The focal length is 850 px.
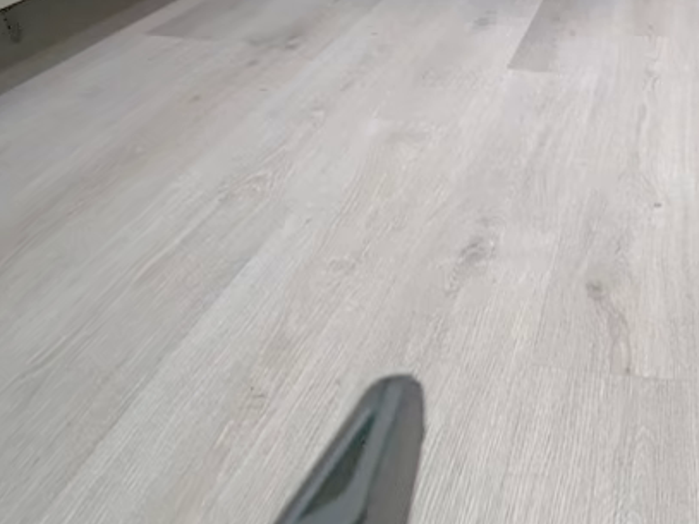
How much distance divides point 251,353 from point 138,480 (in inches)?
7.31

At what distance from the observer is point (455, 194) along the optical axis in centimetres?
121.0

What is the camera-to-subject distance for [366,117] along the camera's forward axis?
4.816 ft

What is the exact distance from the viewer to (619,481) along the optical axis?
2.359 ft

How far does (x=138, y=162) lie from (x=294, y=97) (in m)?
0.312

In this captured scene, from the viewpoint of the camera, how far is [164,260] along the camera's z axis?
1.126 metres

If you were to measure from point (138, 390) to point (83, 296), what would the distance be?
204mm

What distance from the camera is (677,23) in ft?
6.223

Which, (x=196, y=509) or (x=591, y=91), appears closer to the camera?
(x=196, y=509)

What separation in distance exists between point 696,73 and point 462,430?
1132 millimetres

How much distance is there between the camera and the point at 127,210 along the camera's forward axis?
4.083ft

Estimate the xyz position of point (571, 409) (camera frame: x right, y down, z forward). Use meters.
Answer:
(0.212, 0.146, 0.807)

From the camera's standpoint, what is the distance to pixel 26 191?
1.321 metres

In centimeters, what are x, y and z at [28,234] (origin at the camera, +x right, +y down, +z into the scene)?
(-38.9, -3.3, 121.7)

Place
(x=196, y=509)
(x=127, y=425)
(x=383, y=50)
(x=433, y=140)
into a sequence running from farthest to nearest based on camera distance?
(x=383, y=50) > (x=433, y=140) > (x=127, y=425) > (x=196, y=509)

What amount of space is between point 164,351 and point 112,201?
37.1cm

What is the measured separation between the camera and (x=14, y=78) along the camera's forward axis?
1.707 meters

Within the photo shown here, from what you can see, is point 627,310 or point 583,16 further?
point 583,16

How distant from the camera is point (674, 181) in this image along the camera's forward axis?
3.949 ft

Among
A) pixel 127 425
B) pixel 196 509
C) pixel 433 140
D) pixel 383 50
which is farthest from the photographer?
pixel 383 50

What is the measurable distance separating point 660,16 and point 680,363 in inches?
53.89

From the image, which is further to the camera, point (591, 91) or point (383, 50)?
point (383, 50)

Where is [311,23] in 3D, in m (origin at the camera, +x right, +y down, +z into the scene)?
(-0.073, -0.514, 1.928)
